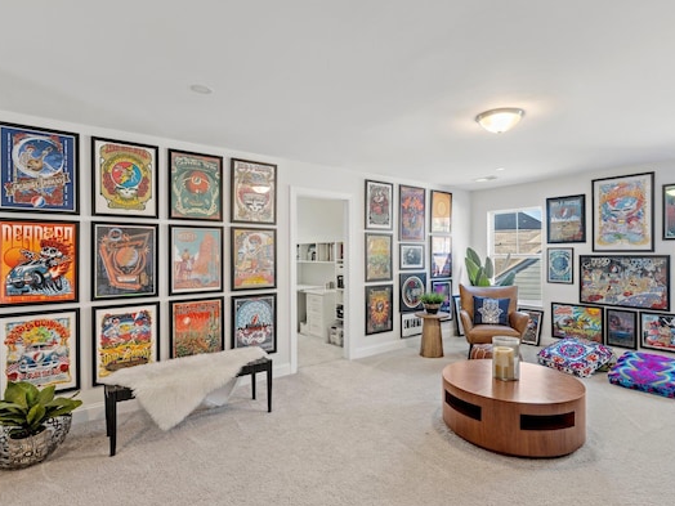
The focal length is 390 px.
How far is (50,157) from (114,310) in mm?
1306

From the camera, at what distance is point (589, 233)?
5.00 metres

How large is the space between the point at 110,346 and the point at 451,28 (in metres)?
3.43

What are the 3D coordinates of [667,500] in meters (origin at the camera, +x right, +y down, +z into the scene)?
(1.78, 1.33, 2.03)

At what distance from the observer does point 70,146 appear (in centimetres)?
320

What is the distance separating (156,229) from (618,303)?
5.34 meters

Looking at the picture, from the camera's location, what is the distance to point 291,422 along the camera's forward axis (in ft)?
10.3

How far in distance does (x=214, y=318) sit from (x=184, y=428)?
42.8 inches

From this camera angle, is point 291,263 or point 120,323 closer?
point 120,323

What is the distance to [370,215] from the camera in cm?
518

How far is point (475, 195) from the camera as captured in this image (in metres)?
6.47

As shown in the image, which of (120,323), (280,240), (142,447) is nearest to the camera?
(142,447)

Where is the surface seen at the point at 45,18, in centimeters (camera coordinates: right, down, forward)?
(-131, -106, 180)

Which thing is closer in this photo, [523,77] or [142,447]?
[523,77]

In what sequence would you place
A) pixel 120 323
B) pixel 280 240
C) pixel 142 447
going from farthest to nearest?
pixel 280 240, pixel 120 323, pixel 142 447

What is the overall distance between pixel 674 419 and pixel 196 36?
169 inches

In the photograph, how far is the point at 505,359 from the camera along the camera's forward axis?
294cm

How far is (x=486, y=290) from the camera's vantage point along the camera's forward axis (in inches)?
207

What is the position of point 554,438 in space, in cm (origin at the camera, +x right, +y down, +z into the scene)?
(141, 120, 246)

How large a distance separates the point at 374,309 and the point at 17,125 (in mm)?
4037

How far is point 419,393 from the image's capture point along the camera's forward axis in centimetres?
370

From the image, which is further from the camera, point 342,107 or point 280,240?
point 280,240

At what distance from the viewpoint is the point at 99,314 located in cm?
329
